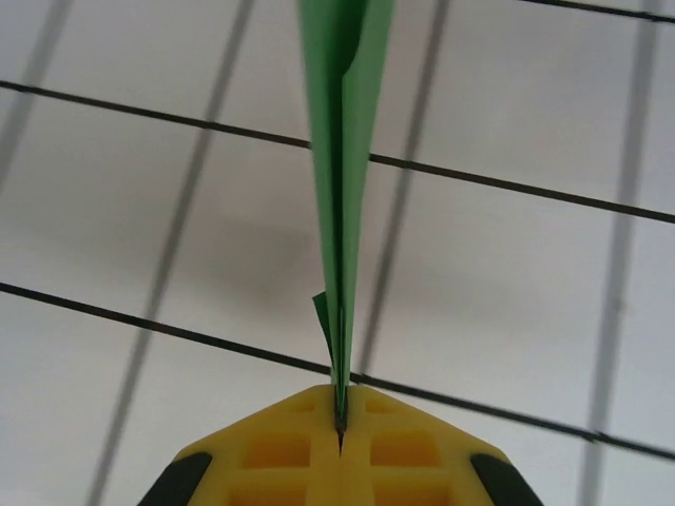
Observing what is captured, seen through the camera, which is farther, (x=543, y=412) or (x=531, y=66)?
(x=531, y=66)

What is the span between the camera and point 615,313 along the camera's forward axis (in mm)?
178

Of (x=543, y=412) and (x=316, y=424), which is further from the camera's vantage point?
(x=543, y=412)

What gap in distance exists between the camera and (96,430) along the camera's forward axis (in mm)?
183

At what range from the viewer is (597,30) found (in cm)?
20.2

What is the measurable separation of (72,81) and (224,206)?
0.109 m

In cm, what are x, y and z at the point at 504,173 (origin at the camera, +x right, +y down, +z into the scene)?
(7.8, -3.8, 19.2)

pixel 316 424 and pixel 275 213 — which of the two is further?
pixel 275 213

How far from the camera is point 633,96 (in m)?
0.195

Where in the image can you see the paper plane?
(343, 191)

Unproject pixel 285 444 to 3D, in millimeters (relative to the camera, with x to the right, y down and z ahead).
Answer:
(-9, 33, 72)

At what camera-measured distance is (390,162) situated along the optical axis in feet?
0.646

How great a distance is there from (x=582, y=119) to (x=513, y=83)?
0.119ft

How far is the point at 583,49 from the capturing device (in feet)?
0.658

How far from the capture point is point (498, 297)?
183mm

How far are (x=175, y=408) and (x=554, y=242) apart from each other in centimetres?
18.3

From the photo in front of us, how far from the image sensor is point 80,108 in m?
0.212

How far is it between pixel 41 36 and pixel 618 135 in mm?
297
